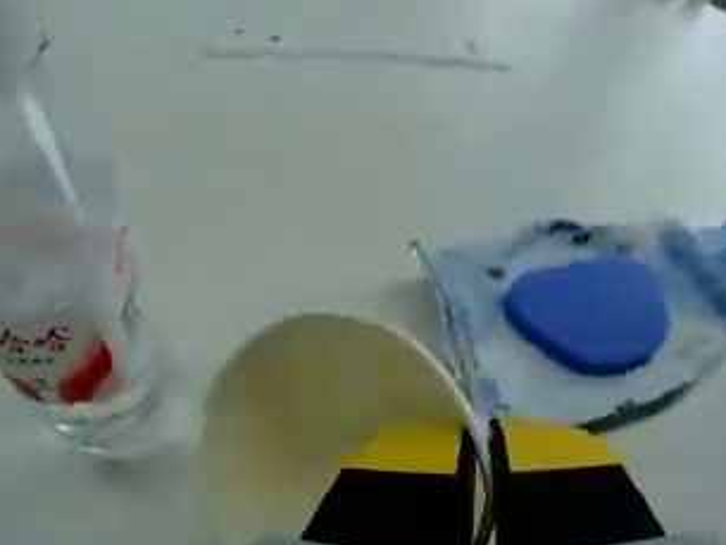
(1) Which would the camera see as farther away: the surface at (446,148) or the surface at (560,274)?
Solution: The surface at (446,148).
(2) Along the viewing direction, how far away is the surface at (65,303)?
Solution: 10.2 centimetres.
(3) How far is the surface at (658,58) located from the surface at (446,148)?
Solution: 49.0 centimetres.
(4) Give me the direct distance from the surface at (317,377) to the surface at (260,184).
Solution: 18.8 centimetres.
(5) Given 20 centimetres, is the surface at (317,377) nearer the camera than that? (Y/N)
Solution: Y.
